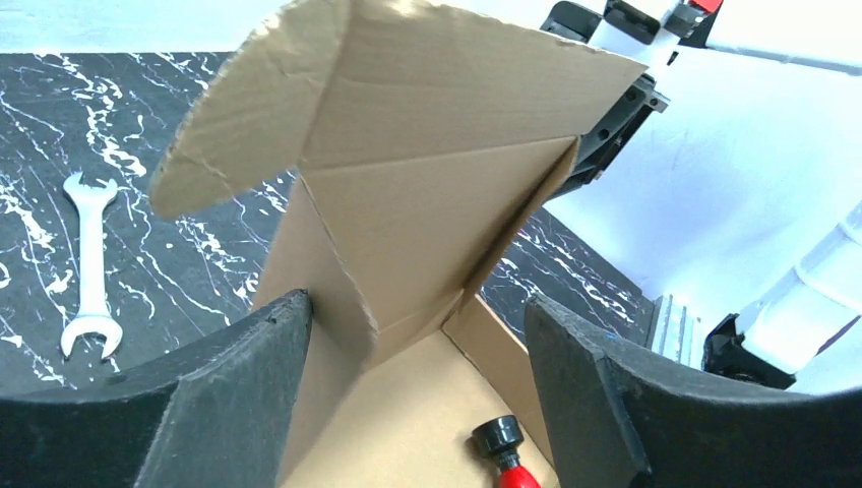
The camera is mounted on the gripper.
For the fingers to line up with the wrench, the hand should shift 8.9 in left.
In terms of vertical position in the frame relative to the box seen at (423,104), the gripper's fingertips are further down.
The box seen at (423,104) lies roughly 2.5 in from the fingertips.
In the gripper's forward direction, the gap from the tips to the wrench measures 2.9 in.
